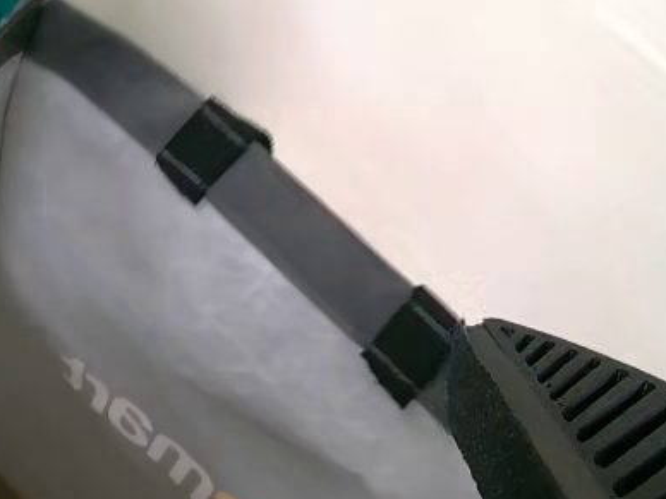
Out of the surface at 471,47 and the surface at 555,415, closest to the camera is the surface at 555,415.
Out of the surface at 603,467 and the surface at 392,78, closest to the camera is the surface at 603,467.
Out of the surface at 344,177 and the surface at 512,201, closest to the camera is the surface at 512,201.
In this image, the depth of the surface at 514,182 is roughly 637 millimeters.
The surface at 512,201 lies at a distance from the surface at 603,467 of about 581 millimeters.
